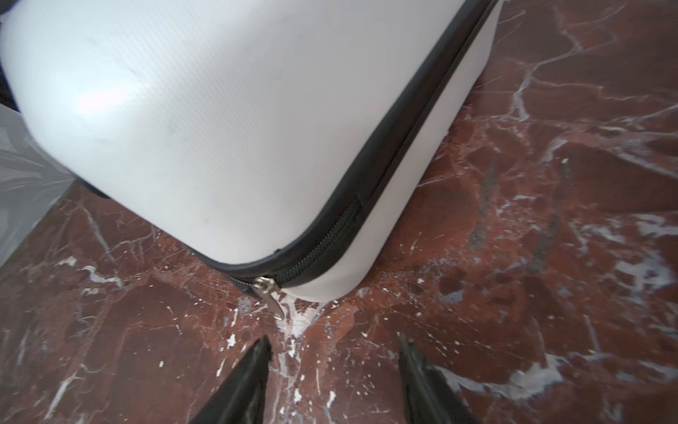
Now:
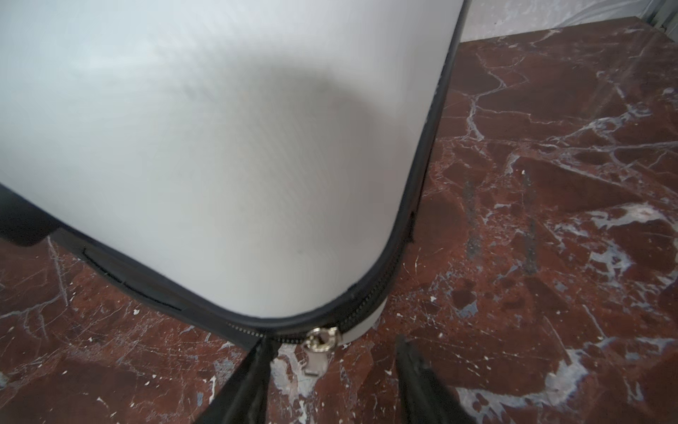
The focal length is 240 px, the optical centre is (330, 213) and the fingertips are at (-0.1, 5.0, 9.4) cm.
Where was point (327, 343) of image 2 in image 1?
[268, 289]
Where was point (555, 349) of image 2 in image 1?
[533, 351]
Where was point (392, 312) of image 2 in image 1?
[379, 286]
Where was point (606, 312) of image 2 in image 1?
[611, 327]
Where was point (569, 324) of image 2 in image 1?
[559, 331]
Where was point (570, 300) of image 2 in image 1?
[570, 308]
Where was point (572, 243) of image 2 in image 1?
[598, 248]
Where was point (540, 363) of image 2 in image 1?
[511, 360]
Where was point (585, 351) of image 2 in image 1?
[568, 360]
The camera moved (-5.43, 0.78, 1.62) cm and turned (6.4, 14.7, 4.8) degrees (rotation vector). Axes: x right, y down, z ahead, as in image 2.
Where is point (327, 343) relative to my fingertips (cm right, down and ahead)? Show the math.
Same point in image 1: (268, 289)
Lens distortion: small
With the camera's turn undone = (268, 289) rotated by (-6.4, -14.7, -4.8) degrees = (200, 339)
Shift in x = 200 - 327 = -127 px
Pixels from centre = 200 - 330 = -130 px
Depth = (focal length * move right - pixels from centre * move ahead) / shift = (240 * (-5.43) - (-130) * 1.62) / (-127) = (-1303.2 - (-210.6)) / (-127) = -1092.6 / (-127) = 8.6 cm
Right of the camera: about -0.1 cm
Down from the camera: about 4.4 cm
From the fingertips = (right, down, depth) - fingertips = (-0.1, 4.4, 8.6) - (-0.1, 5.0, 9.4) = (0.0, -0.6, -0.8) cm
Between the fingers? yes
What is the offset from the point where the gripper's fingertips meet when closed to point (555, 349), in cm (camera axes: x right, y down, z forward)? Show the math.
Same point in image 1: (533, 351)
Lens distortion: small
With the camera's turn undone = (533, 351) rotated by (-6.4, -14.7, -4.8) degrees = (463, 348)
Shift in x = 463 - 555 = -92 px
Pixels from centre = 463 - 330 = 133 px
Depth = (focal length * move right - pixels from centre * move ahead) / shift = (240 * (-5.43) - 133 * 1.62) / (-92) = (-1303.2 - 215.46) / (-92) = -1518.66 / (-92) = 16.5 cm
Right of the camera: about 15.6 cm
Down from the camera: about 8.8 cm
From the fingertips = (right, down, depth) - fingertips = (15.6, 8.8, 16.5) - (-0.1, 5.0, 9.4) = (15.7, 3.8, 7.1) cm
Between the fingers? no
